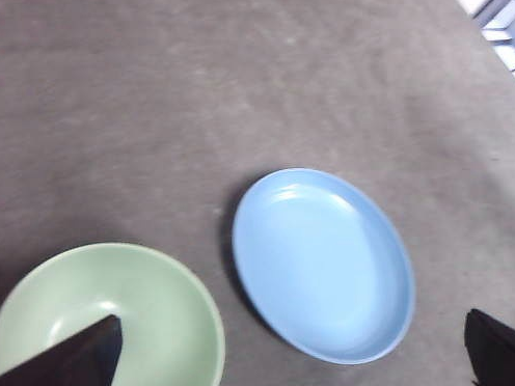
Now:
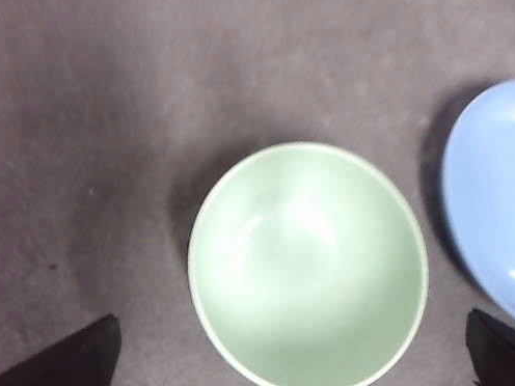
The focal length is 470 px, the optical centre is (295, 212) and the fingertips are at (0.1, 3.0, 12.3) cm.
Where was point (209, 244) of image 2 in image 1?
[12, 348]
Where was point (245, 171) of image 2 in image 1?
[43, 276]
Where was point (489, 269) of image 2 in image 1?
[288, 322]
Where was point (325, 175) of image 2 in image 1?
[125, 269]
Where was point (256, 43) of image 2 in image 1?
[51, 167]
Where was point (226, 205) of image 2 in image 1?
[29, 308]
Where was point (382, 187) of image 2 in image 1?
[179, 272]
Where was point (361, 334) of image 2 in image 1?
out of view
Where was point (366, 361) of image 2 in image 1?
out of view
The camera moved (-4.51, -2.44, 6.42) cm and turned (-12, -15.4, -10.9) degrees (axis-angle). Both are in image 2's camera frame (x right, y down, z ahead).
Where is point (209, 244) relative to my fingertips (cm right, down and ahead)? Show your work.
Match in image 1: (12, 348)
Lens distortion: small
Corrected for the turn = (12, 348) rotated by (12, 15.4, 10.9) degrees = (159, 200)
Parallax in x = 159 − 209 = -50 px
Pixels from centre = 159 − 295 = -136 px
Depth = (focal length × move right − pixels from centre × move ahead) / parallax = (470 × (-4.51) − (-136) × 6.42) / (-50) = (-2119.7 − (-873.12)) / (-50) = -1246.58 / (-50) = 24.9 cm
Right of the camera = (x − centre x) × depth / focal length = (209 − 295) × 24.9 / 470 = -4.6 cm
Down from the camera = (y − centre y) × depth / focal length = (244 − 212) × 24.9 / 470 = 1.7 cm
Offset = (right, down, depth) − fingertips = (-4.6, 1.7, 24.9) − (0.1, 3.0, 12.3) = (-4.7, -1.3, 12.6) cm
If I closed now, would that point be between the fingertips? no
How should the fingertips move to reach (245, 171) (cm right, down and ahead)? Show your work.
Match in image 1: (43, 276)
Lens distortion: small
Corrected for the turn = (43, 276) rotated by (12, 15.4, 10.9) degrees = (190, 143)
Parallax in x = 190 − 245 = -55 px
Pixels from centre = 190 − 295 = -105 px
Depth = (focal length × move right − pixels from centre × move ahead) / parallax = (470 × (-4.51) − (-105) × 6.42) / (-55) = (-2119.7 − (-674.1)) / (-55) = -1445.6 / (-55) = 26.3 cm
Right of the camera = (x − centre x) × depth / focal length = (245 − 295) × 26.3 / 470 = -2.8 cm
Down from the camera = (y − centre y) × depth / focal length = (171 − 212) × 26.3 / 470 = -2.3 cm
Offset = (right, down, depth) − fingertips = (-2.8, -2.3, 26.3) − (0.1, 3.0, 12.3) = (-2.9, -5.3, 14.0) cm
If I closed now, would that point be between the fingertips? no
